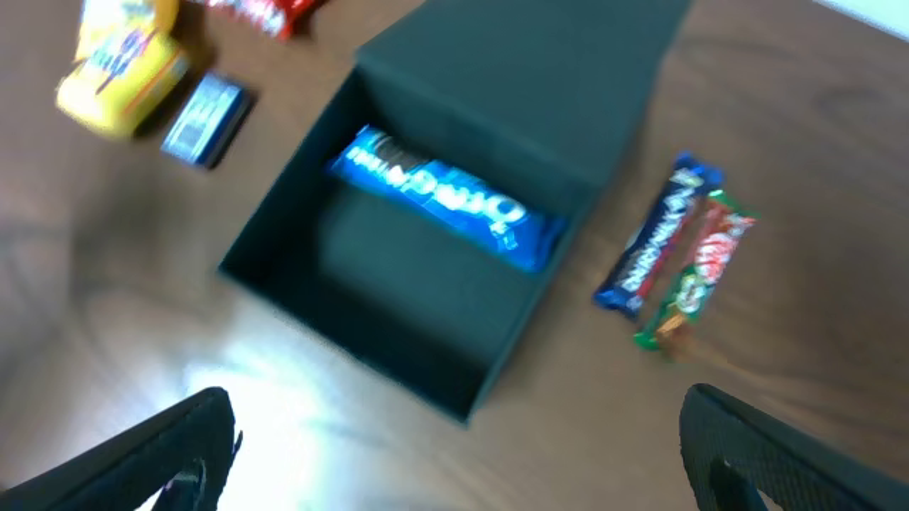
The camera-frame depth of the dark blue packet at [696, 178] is 36.7 cm.
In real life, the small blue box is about 7.8 cm long.
